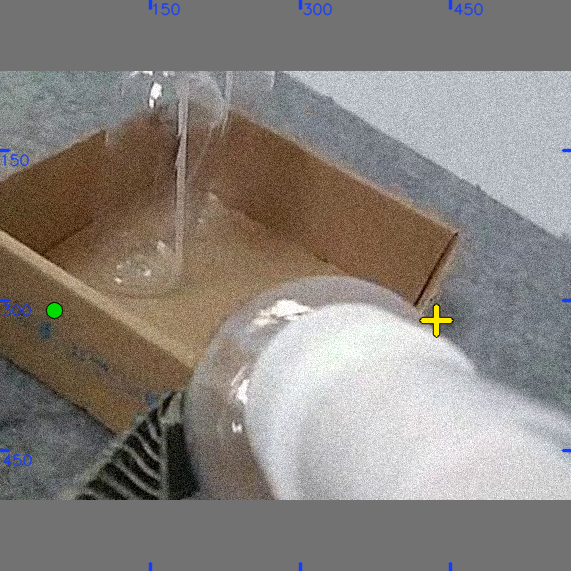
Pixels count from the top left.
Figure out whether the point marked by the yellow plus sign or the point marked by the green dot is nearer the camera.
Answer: the point marked by the green dot
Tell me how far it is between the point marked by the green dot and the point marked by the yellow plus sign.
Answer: 19.5 centimetres
